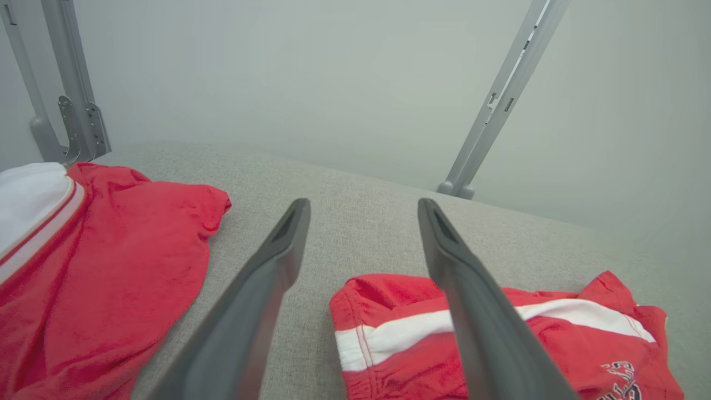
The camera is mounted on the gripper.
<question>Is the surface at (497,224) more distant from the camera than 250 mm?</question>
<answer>Yes</answer>
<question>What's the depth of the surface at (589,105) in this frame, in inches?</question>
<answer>25.7 in</answer>
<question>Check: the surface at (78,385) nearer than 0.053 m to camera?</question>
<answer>No</answer>
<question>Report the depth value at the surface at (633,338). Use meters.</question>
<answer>0.231 m</answer>
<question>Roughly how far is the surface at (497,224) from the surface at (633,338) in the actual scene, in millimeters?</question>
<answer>205 mm</answer>
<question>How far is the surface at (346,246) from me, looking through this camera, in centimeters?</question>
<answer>29.3 cm</answer>
